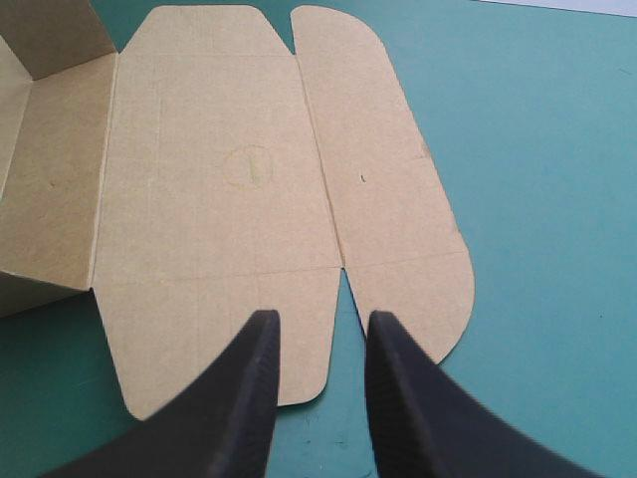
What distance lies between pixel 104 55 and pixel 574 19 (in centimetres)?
52.9

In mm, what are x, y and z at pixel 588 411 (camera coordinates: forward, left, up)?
(318, -174, -126)

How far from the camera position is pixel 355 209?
1.353 feet

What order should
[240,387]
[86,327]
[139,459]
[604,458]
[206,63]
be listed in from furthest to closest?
[206,63] > [86,327] > [604,458] > [240,387] > [139,459]

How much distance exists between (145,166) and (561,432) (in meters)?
0.37

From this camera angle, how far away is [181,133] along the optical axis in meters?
0.46

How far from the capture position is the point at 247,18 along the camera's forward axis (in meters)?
0.57

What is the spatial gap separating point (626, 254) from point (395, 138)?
0.21m

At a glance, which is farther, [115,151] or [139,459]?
[115,151]

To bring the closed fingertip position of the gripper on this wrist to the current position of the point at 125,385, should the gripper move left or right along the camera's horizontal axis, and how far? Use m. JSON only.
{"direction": "left", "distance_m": 0.124}

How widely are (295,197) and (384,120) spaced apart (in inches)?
5.08

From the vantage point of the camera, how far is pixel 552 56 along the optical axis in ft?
1.76

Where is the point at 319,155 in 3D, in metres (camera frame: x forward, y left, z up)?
(0.448, -0.002, 0.055)

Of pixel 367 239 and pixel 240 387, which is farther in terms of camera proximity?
pixel 367 239

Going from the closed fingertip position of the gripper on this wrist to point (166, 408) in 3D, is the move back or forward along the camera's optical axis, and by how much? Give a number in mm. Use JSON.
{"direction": "back", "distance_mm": 46}

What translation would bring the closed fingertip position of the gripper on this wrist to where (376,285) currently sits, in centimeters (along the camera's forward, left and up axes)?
(24.7, -4.3, -2.0)

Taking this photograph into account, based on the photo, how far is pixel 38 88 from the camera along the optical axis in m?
0.49

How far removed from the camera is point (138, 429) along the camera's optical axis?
7.0cm

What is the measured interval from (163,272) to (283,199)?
113 mm

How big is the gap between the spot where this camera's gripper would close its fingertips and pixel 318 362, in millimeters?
220

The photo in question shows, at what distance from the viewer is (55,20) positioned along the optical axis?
470 millimetres

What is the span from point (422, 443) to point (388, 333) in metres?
0.04

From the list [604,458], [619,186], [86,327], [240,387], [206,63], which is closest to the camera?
[240,387]

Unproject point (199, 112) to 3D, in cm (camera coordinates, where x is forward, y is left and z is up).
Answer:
(47.3, 11.3, 10.0)

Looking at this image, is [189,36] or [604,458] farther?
[189,36]

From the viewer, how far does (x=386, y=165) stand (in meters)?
0.44

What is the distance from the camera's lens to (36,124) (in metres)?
0.46
